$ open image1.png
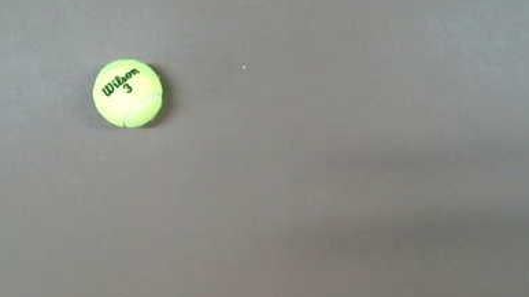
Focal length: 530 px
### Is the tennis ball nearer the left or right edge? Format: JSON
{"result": "left"}

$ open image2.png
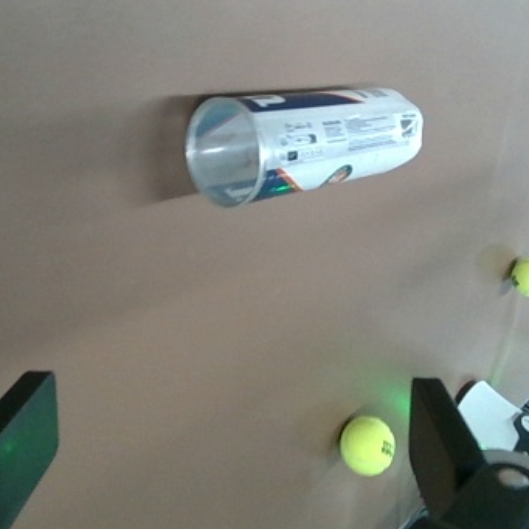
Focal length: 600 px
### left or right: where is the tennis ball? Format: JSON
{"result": "right"}

